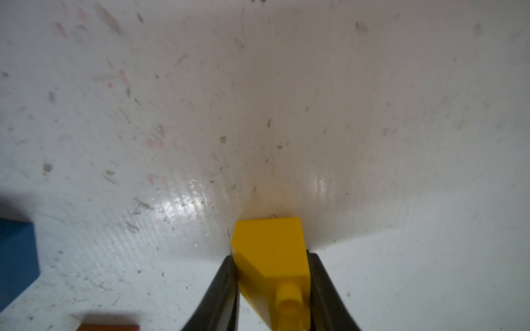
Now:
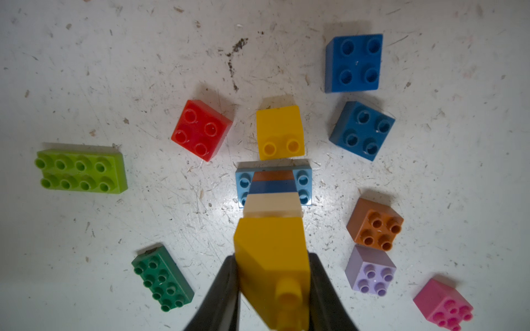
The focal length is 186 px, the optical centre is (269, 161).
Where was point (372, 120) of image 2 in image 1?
out of view
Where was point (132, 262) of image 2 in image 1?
out of view
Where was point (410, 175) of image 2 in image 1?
[156, 294]
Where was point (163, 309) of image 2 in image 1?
out of view
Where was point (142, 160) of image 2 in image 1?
out of view
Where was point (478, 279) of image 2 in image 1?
out of view
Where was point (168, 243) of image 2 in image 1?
out of view
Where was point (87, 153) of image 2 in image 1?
out of view
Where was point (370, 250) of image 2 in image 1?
out of view
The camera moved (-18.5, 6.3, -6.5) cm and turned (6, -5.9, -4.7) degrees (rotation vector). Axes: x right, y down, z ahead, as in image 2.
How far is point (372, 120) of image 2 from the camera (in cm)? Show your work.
Match in image 1: out of view, so can't triangulate
Depth ≈ 13.6 cm
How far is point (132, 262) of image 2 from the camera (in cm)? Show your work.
Match in image 1: out of view, so can't triangulate
Depth ≈ 17.9 cm
